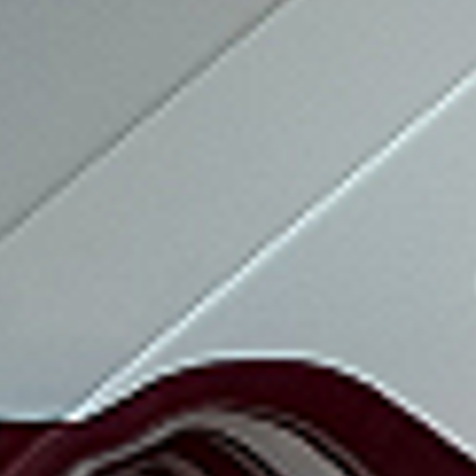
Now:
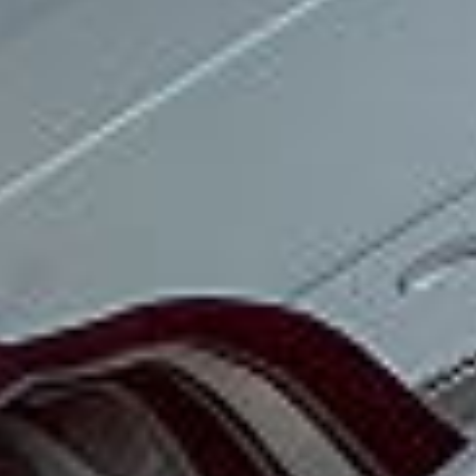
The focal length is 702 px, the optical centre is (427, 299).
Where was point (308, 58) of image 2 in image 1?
[11, 387]
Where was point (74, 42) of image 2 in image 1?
out of view
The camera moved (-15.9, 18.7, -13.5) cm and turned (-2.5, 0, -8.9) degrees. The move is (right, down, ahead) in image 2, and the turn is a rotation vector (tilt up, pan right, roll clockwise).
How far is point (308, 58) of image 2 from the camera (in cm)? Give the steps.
Match in image 1: (11, 387)
Lens distortion: small
With the camera's turn undone = (11, 387) rotated by (2.5, 0, 8.9) degrees = (6, 291)
Shift in x = 6 − 308 = -302 px
Pixels from centre = 6 − 427 = -421 px
Depth = (focal length × move right − pixels from centre × move ahead) ÷ shift = (702 × (-15.9) − (-421) × (-13.5)) ÷ (-302) = (-11161.8 − 5683.5) ÷ (-302) = -16845.3 ÷ (-302) = 55.8 cm
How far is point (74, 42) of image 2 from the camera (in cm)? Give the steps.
Match in image 1: out of view, so can't triangulate
Depth ≈ 56.3 cm
